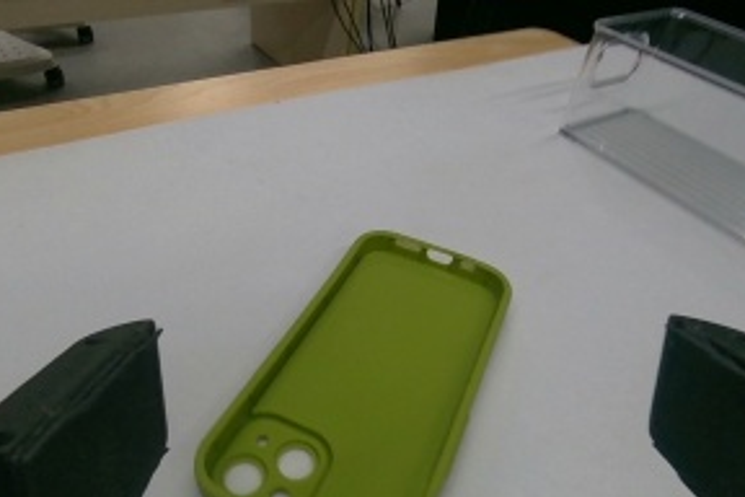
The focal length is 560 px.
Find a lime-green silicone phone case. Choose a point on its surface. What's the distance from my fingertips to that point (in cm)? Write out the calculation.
Where the fingertips would meet: at (400, 342), depth ≈ 11.2 cm
Lime-green silicone phone case: at (327, 446), depth ≈ 20.0 cm
Ahead = object depth - fingertip depth = 20.0 - 11.2 = 8.8 cm
Right of the fingertips ≈ -1.8 cm
Down from the fingertips ≈ 4.2 cm
Distance = sqrt(ahead^2 + right^2 + down^2) = sqrt(8.8^2 + (-1.8)^2 + 4.2^2) = 9.9 cm
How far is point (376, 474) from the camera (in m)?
0.193
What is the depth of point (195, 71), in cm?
181.9
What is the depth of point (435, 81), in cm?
44.4
